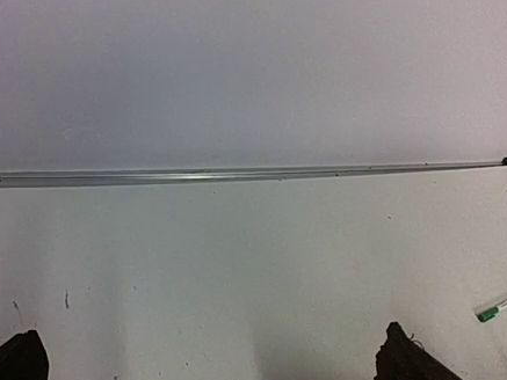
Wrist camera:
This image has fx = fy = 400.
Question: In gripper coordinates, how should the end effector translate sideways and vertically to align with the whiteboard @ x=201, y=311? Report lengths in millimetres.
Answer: 15 to the left, 263 down

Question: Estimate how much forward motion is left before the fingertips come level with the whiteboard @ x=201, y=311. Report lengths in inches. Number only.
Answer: 10.1

